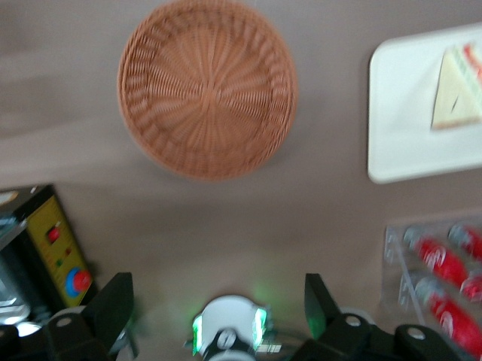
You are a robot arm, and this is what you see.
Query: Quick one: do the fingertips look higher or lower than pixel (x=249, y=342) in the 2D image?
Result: higher
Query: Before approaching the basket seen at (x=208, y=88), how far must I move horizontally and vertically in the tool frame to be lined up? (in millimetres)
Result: 47 left / 161 up
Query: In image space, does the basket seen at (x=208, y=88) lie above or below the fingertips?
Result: above
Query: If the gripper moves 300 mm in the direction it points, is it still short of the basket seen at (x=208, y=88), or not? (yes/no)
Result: yes
